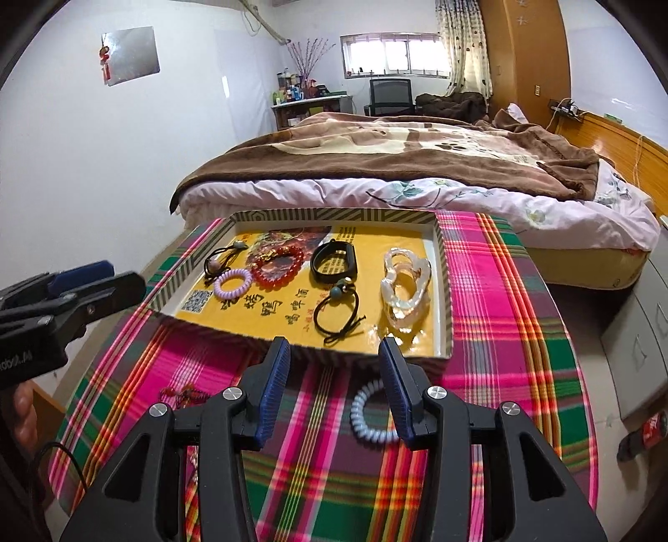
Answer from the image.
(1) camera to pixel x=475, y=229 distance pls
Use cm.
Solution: It's 34.7cm away.
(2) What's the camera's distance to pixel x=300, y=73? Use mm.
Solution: 2153mm from the camera.
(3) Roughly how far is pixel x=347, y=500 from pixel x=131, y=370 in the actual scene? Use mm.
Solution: Close to 273mm.
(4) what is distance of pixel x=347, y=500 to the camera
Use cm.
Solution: Pixel x=347, y=500 sits about 12.8cm away.
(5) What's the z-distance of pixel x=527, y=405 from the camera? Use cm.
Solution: Pixel x=527, y=405 sits about 15.0cm away.
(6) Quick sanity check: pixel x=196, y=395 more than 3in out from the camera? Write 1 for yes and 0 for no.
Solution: 1
